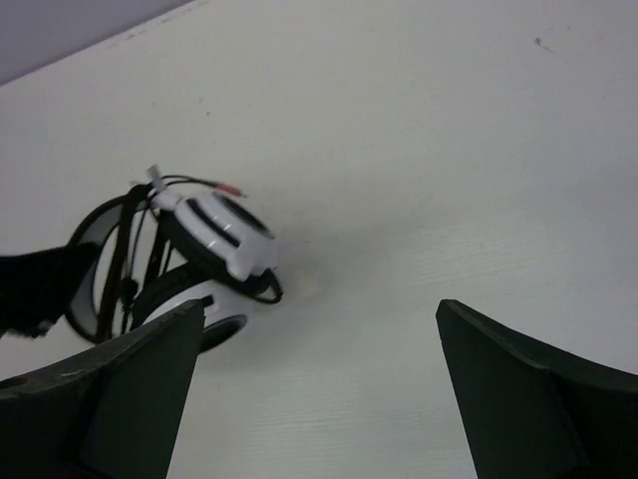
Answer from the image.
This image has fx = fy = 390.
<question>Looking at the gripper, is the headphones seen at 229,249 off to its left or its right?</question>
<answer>I'm going with left.</answer>
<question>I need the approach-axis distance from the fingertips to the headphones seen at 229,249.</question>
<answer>The headphones seen at 229,249: 119 millimeters.</answer>
